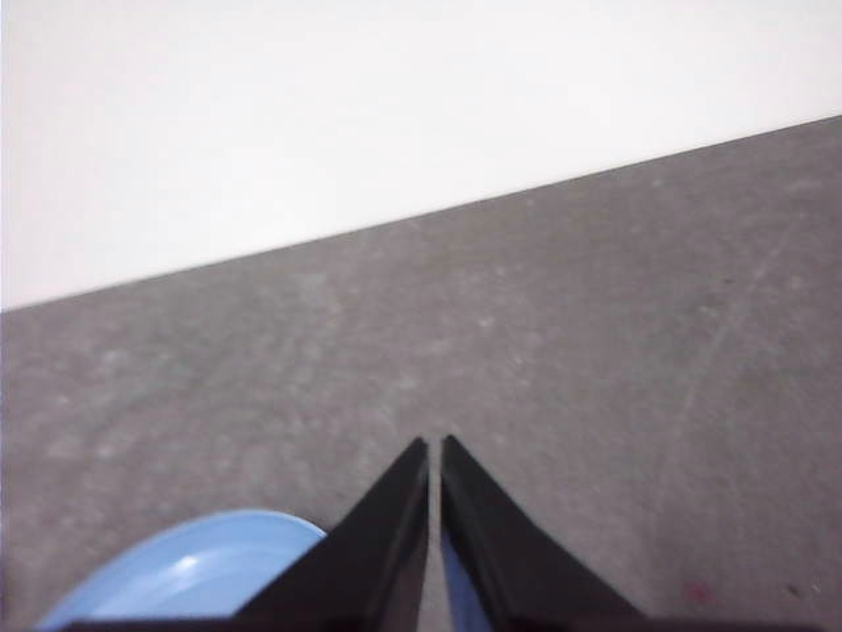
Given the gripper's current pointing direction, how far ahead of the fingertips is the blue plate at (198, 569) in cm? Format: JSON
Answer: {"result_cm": 16.1}
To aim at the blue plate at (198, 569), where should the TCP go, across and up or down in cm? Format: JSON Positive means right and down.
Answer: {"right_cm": -13.4, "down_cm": 18.8}
